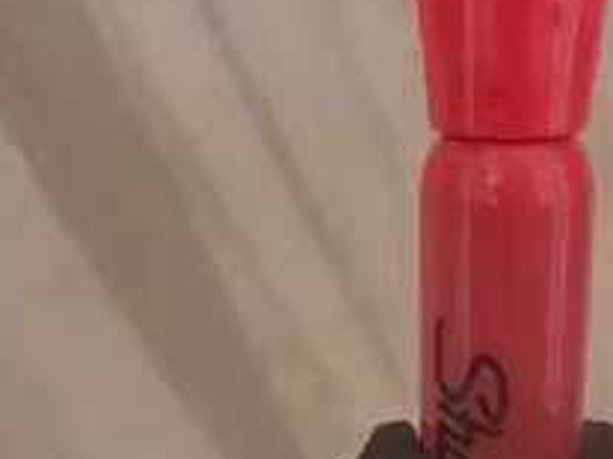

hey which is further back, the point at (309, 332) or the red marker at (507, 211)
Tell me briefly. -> I'd go with the point at (309, 332).
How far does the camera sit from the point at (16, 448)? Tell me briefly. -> About 22.1 centimeters.
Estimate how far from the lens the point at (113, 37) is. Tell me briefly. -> The depth is 20.1 centimeters.
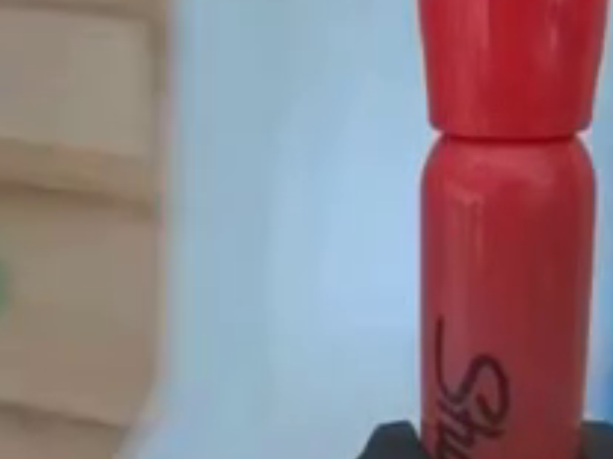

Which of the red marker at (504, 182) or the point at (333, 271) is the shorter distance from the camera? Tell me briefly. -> The red marker at (504, 182), it seems.
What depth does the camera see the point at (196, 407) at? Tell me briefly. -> Depth: 32.2 centimeters.
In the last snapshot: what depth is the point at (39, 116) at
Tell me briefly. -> Around 32.6 centimeters.
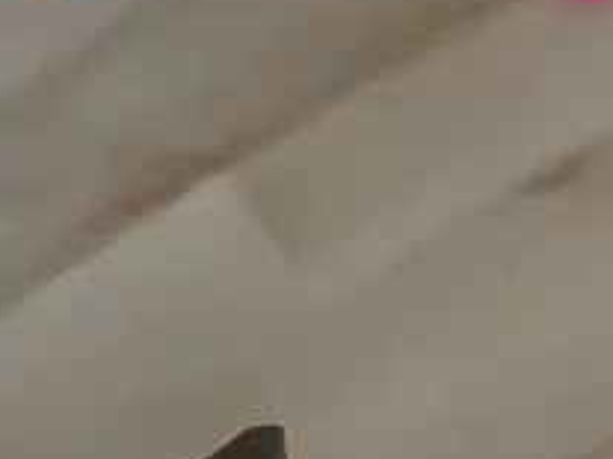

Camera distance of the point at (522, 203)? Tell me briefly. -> It's about 25.9 centimeters away.
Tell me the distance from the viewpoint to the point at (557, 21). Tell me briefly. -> 24.4 centimeters from the camera.
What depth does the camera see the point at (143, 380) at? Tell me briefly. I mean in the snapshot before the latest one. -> 32.9 centimeters or so.
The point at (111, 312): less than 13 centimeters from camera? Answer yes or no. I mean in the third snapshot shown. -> No
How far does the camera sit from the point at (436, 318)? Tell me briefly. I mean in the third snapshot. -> About 27.1 centimeters from the camera.
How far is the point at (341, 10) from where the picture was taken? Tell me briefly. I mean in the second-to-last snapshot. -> It's roughly 28.1 centimeters from the lens.
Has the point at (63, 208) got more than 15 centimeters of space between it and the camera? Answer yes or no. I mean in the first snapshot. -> Yes
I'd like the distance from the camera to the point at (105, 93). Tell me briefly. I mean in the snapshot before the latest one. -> 31.5 centimeters from the camera.
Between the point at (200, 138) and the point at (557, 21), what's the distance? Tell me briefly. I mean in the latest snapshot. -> I'd say 9.7 centimeters.
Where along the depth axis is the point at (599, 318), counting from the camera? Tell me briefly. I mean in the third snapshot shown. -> Somewhere near 27.0 centimeters.
